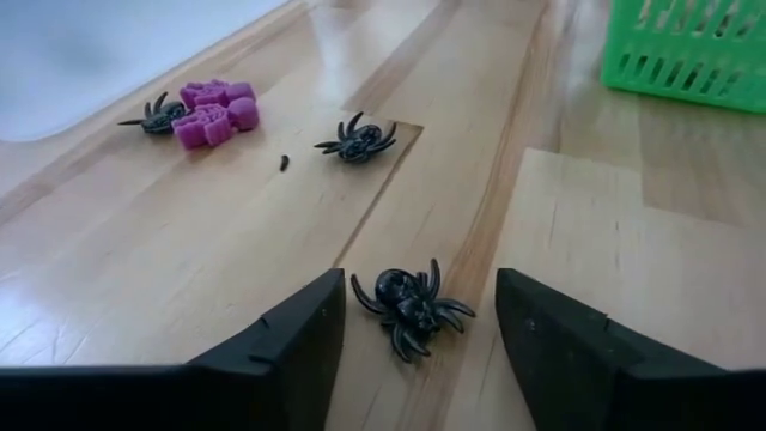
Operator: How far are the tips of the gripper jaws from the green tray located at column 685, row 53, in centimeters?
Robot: 15.2
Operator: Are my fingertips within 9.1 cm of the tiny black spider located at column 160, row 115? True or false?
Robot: False
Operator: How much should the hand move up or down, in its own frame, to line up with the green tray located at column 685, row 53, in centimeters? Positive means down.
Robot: -6.6
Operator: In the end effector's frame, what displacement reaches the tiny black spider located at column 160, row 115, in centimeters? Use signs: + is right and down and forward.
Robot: (-11.4, -4.0, 8.5)
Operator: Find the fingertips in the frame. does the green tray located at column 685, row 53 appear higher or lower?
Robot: Higher
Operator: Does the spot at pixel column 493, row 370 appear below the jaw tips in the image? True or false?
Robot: True
